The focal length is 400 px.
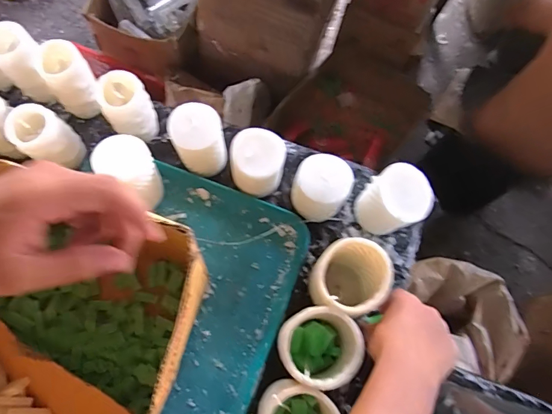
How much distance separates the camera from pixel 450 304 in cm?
93.5

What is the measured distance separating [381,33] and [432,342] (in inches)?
38.52

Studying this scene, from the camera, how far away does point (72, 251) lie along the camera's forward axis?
0.252 metres

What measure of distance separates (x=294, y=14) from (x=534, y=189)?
97.3 cm

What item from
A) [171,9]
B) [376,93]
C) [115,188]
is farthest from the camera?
[376,93]

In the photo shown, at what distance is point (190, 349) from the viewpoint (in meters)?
0.511

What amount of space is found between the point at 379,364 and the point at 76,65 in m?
0.515

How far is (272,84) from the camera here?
124.6 centimetres

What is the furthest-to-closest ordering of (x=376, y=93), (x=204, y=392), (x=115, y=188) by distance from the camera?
(x=376, y=93) > (x=204, y=392) > (x=115, y=188)

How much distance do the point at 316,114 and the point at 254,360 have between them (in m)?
1.026

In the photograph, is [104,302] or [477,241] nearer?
[104,302]

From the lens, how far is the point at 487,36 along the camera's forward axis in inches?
65.37

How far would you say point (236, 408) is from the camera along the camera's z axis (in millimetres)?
498

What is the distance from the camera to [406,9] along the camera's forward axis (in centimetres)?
108.2

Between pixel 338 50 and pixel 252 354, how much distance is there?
0.984 meters

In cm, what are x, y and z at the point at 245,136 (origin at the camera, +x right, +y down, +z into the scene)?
(-4.0, -8.9, 50.8)

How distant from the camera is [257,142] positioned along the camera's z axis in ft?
1.659

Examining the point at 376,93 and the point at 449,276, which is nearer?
the point at 449,276

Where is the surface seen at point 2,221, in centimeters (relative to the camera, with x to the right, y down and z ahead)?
(-15.7, 0.8, 22.0)

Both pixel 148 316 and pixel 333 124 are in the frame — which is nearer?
pixel 148 316

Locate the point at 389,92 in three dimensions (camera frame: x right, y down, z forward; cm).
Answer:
(35.9, -36.3, 129.5)

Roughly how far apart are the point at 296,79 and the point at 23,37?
0.807 metres

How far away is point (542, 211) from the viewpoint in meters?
1.365
